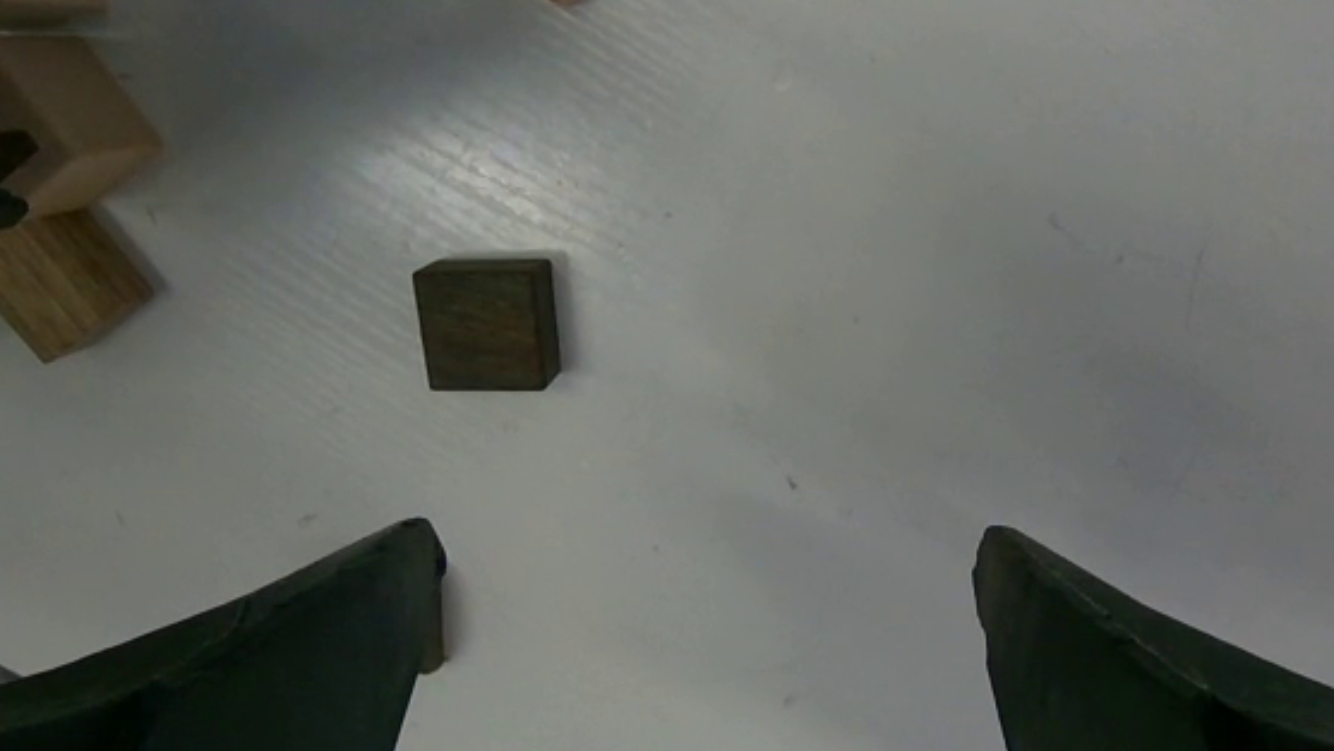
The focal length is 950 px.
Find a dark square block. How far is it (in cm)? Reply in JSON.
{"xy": [485, 310], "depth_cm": 22.4}
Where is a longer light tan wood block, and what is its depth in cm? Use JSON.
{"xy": [49, 130], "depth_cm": 20.3}
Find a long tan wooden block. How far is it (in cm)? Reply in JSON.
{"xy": [53, 274], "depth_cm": 23.1}
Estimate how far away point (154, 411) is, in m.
0.26
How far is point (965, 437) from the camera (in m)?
0.24
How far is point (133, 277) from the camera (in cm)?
24.2
